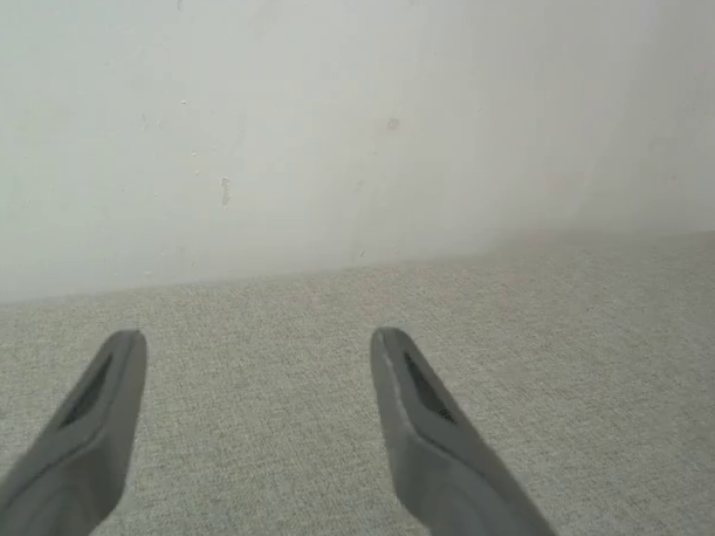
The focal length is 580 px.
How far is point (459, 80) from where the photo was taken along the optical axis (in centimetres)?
44.0

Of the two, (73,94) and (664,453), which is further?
(73,94)

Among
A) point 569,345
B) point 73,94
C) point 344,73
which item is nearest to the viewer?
point 569,345

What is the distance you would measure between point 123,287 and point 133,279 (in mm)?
10

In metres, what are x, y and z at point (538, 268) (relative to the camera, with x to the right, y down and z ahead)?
(0.104, 0.000, 0.351)

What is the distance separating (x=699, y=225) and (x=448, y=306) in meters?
0.484

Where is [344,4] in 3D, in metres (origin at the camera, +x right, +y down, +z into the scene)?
(-0.008, -0.171, 0.372)

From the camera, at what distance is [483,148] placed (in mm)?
487

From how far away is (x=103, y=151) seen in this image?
1.190 feet

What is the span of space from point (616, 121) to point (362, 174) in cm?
23.6

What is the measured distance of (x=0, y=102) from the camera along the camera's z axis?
0.321 metres

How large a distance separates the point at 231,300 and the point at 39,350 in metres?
0.092

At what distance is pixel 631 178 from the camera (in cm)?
57.8

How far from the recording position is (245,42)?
36.0 centimetres

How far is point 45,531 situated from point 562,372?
234mm

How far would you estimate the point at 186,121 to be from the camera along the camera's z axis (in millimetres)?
374

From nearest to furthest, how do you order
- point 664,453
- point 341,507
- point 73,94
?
point 341,507
point 664,453
point 73,94

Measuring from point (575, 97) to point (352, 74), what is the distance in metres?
0.201

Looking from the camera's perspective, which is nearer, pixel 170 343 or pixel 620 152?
pixel 170 343

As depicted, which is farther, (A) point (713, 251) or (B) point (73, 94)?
(A) point (713, 251)

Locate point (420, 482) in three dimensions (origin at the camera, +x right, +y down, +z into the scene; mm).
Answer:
(8, 29, 81)

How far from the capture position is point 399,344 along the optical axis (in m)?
0.101

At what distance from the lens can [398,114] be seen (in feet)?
1.430
